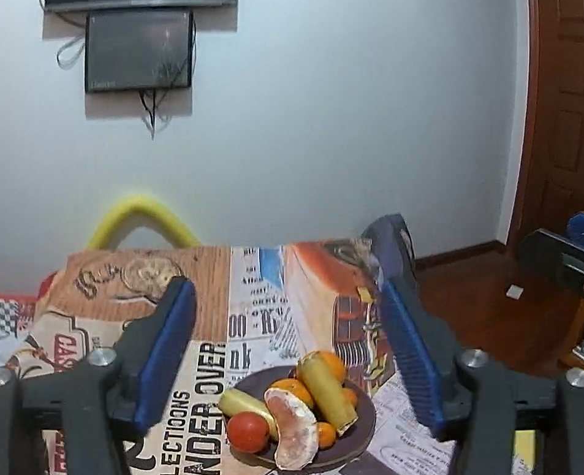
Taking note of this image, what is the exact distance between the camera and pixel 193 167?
1.43 m

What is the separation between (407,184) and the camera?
182.1 centimetres

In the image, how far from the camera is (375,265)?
0.98 meters

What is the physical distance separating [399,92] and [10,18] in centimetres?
172.5

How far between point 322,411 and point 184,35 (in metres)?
1.24

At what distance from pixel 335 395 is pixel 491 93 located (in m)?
2.02

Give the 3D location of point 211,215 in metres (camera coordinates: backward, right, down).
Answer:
(-1.532, -0.331, -0.088)

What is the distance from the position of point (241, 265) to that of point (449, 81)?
5.025ft

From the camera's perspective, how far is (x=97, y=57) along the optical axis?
107.4 cm

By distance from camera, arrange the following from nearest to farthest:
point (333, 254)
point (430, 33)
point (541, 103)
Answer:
point (333, 254)
point (430, 33)
point (541, 103)

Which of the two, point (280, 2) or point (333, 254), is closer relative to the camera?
point (333, 254)

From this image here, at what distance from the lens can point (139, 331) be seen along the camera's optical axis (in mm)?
93

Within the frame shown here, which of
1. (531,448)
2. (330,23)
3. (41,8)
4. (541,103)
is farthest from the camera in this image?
(541,103)

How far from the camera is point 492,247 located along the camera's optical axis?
2241 mm

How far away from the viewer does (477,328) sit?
5.098 feet

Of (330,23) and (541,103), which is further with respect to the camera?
(541,103)

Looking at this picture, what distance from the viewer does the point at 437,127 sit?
1.76m

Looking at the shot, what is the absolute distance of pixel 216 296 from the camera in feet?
2.34

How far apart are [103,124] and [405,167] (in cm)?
138.5

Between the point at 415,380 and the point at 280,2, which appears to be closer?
the point at 415,380

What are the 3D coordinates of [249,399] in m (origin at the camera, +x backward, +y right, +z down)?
(-0.436, -0.052, 0.202)

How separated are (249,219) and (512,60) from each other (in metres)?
1.80

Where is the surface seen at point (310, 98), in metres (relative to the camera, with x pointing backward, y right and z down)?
(-1.483, 0.077, -0.570)
